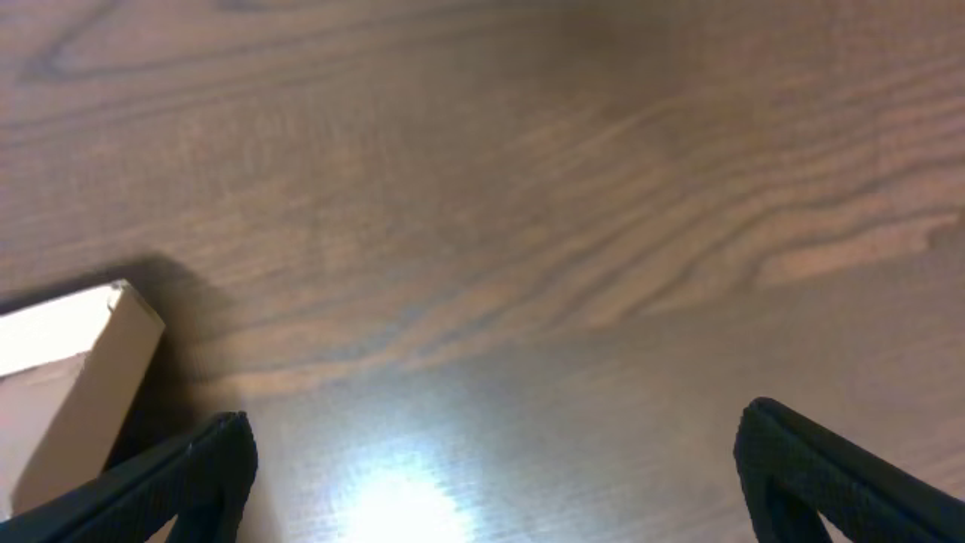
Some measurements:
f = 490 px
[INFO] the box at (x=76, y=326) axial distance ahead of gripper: 18.4 centimetres.
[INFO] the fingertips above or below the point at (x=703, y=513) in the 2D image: Above.
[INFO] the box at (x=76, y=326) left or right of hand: Left.
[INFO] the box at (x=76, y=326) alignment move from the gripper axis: Left: 25.0 centimetres, then down: 8.5 centimetres.
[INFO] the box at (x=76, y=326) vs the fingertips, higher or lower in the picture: Higher.
